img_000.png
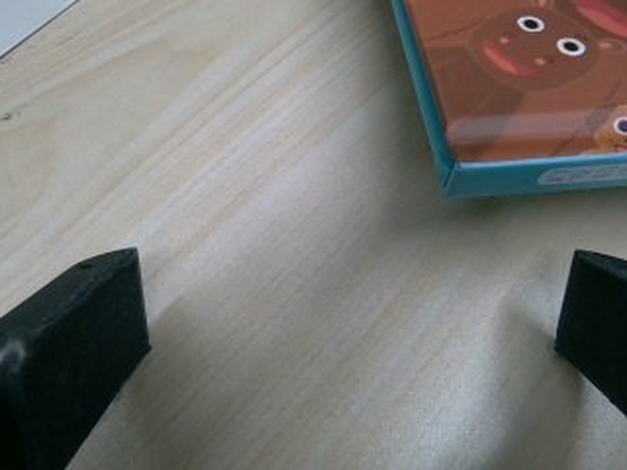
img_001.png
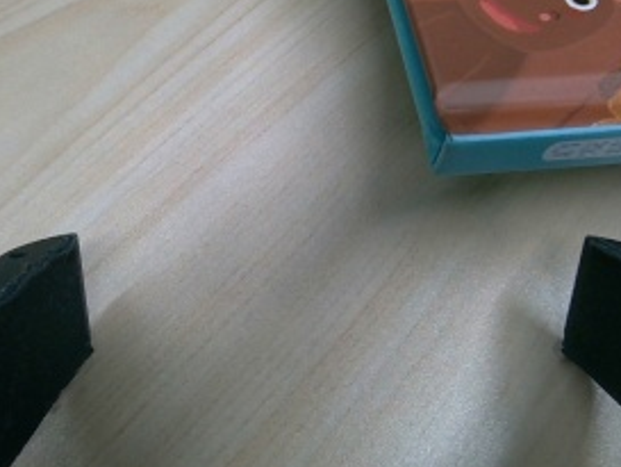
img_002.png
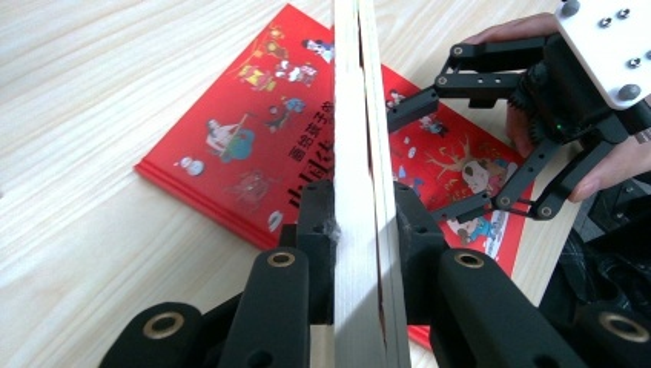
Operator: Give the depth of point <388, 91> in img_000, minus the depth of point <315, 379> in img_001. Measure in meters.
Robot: 0.04 m
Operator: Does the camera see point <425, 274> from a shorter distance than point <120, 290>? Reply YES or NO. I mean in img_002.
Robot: YES
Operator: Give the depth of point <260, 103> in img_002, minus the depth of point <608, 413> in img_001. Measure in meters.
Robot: 0.13 m
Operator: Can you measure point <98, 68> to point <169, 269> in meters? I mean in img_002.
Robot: 0.14 m
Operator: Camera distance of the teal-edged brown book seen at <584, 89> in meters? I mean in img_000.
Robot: 0.08 m
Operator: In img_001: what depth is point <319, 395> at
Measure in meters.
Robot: 0.09 m
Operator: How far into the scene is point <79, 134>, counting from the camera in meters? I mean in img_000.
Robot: 0.12 m
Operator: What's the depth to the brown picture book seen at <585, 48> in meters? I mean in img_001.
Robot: 0.08 m
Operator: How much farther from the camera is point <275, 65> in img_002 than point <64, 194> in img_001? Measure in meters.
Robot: 0.13 m
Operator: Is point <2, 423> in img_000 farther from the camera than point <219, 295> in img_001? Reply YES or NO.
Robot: NO
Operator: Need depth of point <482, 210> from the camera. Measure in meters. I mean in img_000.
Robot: 0.11 m
